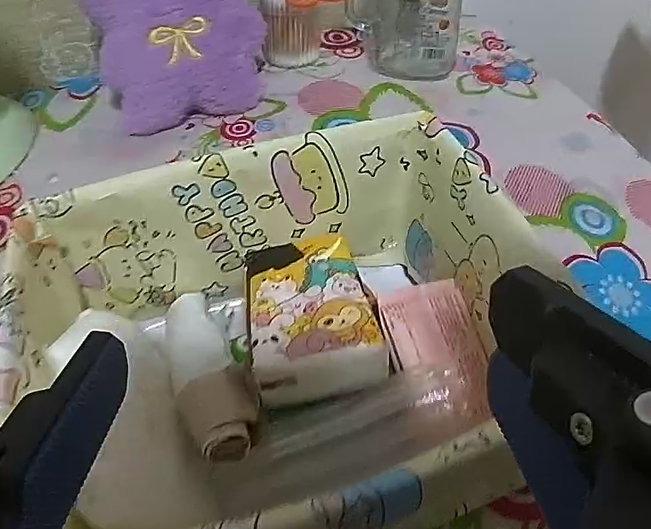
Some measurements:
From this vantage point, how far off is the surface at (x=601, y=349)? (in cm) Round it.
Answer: 7 cm.
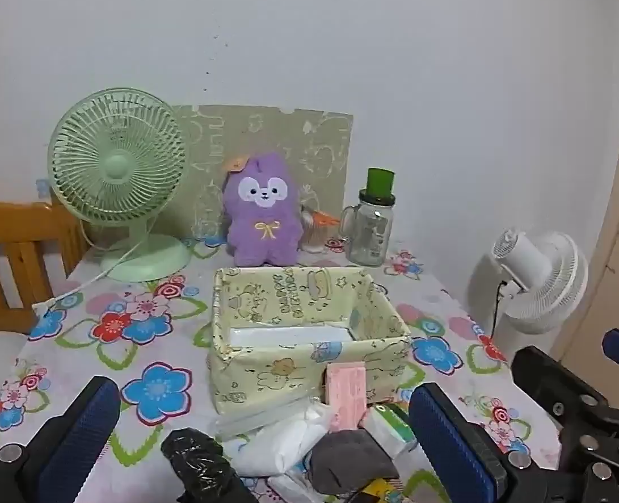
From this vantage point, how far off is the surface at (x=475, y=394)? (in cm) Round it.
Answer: 39 cm.
